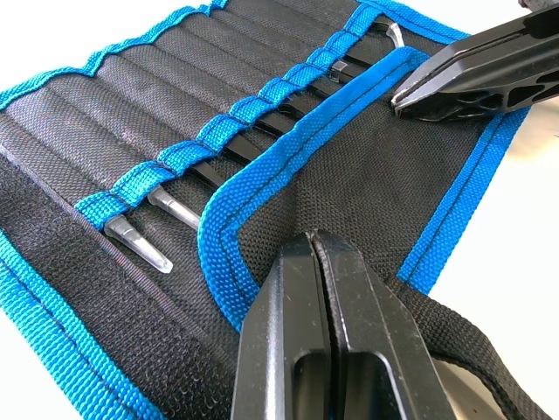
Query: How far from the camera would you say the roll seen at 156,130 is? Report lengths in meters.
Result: approximately 0.118 m
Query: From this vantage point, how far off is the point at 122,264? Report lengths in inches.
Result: approximately 3.6 in
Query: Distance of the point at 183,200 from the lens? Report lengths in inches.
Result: approximately 4.1 in
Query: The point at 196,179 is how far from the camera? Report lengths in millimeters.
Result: approximately 108 mm
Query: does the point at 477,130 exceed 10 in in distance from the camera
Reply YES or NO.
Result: NO
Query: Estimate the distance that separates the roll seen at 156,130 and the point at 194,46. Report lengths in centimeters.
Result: approximately 5.4 cm
